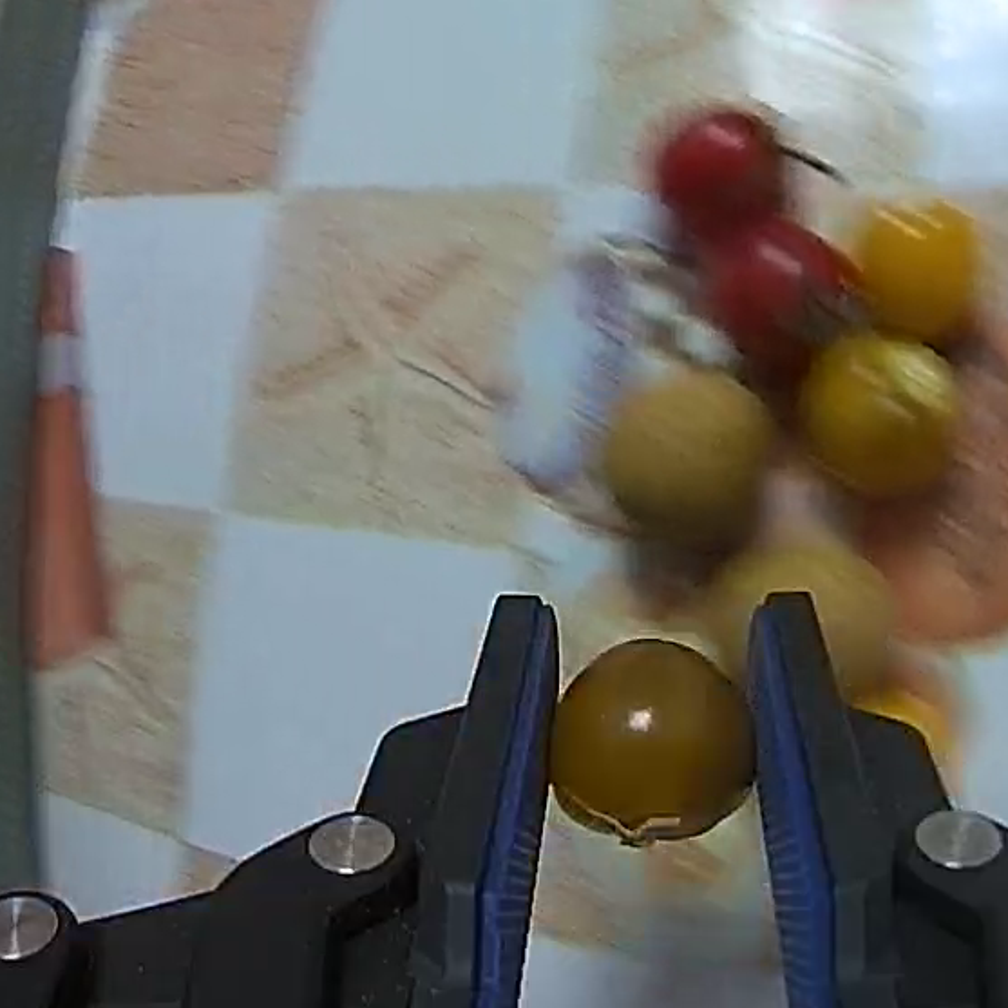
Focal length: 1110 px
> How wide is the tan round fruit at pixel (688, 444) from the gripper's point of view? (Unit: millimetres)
25 millimeters.
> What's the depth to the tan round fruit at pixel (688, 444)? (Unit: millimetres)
164 millimeters.
